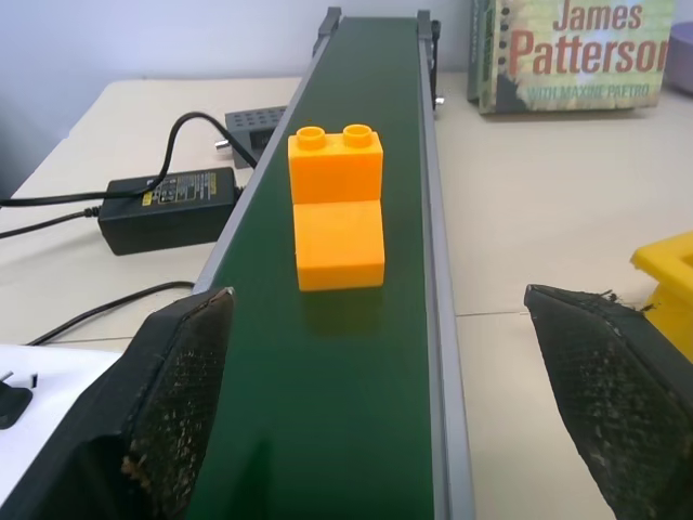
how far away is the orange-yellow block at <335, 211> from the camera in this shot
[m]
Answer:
0.153 metres
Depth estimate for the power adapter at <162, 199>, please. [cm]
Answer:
28.9 centimetres
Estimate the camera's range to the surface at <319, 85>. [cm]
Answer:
32.2 centimetres
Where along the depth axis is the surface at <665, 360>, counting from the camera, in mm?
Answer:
64 millimetres
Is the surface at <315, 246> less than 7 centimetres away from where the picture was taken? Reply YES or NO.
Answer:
NO
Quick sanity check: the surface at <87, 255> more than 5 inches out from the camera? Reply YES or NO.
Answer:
YES
